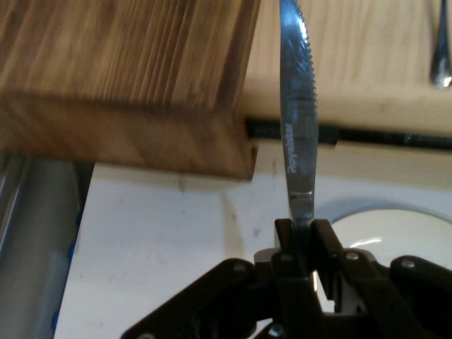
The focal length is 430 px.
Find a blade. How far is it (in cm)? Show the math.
Position in the image: (299, 112)
Edges: (281, 125), (317, 125)
Span in the image = 317 - 281 = 36 px
Actual span ~ 1.4 cm
Distance = focal length * actual span / span in the image = 430 * 1.4 / 36 = 16.7 cm
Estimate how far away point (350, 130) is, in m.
0.373
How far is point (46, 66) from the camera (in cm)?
35.4
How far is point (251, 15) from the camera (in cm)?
34.1
